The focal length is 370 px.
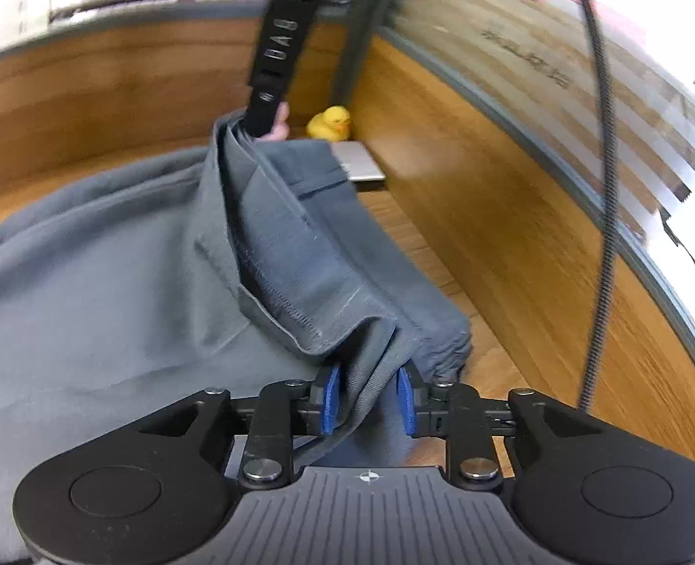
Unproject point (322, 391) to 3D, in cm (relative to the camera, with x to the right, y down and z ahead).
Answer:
(-0.8, 3.2, 10.5)

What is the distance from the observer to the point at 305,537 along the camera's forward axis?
46 mm

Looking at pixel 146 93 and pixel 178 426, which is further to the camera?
pixel 146 93

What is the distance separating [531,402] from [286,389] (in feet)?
0.218

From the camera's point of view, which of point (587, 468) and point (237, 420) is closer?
point (587, 468)

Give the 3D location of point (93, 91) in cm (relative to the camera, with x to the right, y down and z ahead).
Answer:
(-25.4, -18.4, 26.0)

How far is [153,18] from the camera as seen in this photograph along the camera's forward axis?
24.0 centimetres

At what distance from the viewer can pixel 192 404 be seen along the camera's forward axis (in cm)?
8.6

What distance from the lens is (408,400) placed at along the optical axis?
10.8 cm

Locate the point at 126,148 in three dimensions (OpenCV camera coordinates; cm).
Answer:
(-24.3, -14.4, 32.9)

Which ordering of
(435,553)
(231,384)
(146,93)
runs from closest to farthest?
(435,553) < (231,384) < (146,93)

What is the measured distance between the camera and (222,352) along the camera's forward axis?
0.187 metres

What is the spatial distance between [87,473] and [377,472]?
5.8 cm

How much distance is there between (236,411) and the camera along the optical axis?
0.090 m

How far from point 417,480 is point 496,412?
0.035 meters

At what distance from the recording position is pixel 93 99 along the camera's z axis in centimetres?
26.7

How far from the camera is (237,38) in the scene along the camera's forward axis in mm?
303

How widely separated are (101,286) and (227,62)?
26.2 cm

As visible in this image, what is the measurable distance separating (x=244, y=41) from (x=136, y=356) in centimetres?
31.6

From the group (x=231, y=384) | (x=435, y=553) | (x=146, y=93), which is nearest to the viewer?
(x=435, y=553)

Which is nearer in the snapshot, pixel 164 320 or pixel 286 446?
pixel 286 446

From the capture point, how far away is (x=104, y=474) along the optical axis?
0.170 ft

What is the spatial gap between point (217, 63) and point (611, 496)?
418mm
